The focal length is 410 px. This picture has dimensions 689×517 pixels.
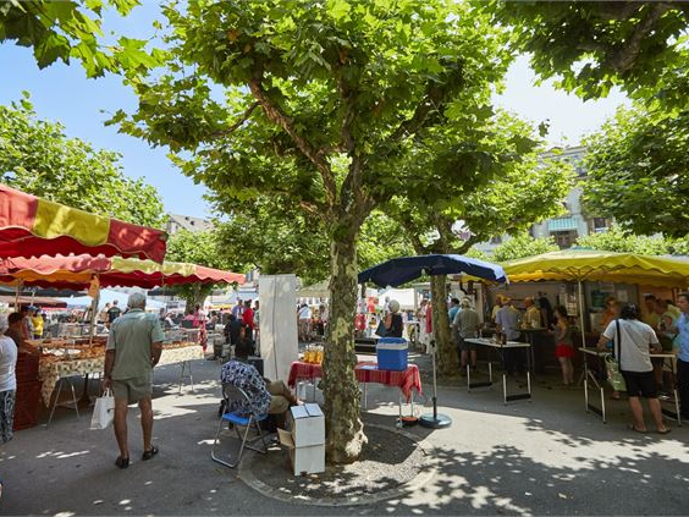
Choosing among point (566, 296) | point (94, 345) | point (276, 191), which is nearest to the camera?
point (276, 191)

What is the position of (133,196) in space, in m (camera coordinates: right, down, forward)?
(-7.47, -2.21, 14.28)

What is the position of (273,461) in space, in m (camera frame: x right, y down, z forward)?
(-0.90, 2.55, 5.10)

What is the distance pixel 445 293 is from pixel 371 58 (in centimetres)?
703

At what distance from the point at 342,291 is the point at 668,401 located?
723 cm

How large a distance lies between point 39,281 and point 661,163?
16.1 meters

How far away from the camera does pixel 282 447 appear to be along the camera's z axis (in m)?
5.55

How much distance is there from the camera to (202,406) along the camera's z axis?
26.1 feet

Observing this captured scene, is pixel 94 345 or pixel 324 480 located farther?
pixel 94 345

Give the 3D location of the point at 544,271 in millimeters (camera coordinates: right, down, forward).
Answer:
(4679, 316, 9642)

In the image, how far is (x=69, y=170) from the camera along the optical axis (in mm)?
10885

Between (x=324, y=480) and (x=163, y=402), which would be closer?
(x=324, y=480)

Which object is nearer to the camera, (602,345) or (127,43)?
(127,43)

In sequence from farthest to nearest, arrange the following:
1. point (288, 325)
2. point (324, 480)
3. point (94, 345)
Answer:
point (94, 345) → point (288, 325) → point (324, 480)

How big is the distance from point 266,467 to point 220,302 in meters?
44.1

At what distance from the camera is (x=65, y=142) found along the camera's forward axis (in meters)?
11.6

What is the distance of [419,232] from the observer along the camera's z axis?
11740 mm

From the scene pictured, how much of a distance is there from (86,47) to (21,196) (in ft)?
4.76

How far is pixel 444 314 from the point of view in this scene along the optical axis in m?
10.7

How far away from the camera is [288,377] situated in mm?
7442

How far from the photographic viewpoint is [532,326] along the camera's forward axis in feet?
37.4

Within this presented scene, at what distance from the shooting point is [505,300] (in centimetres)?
1177

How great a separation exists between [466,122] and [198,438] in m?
5.70
